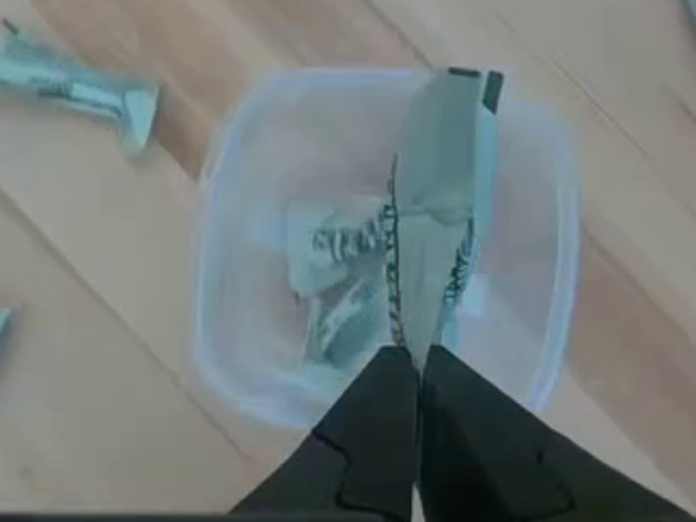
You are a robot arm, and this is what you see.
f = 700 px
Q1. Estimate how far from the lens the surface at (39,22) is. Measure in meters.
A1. 0.213 meters

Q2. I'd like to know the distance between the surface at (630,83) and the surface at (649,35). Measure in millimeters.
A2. 17 millimeters

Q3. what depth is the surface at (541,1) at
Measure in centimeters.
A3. 22.4 centimeters

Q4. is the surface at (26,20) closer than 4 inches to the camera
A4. no

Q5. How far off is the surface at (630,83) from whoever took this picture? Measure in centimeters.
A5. 22.4 centimeters

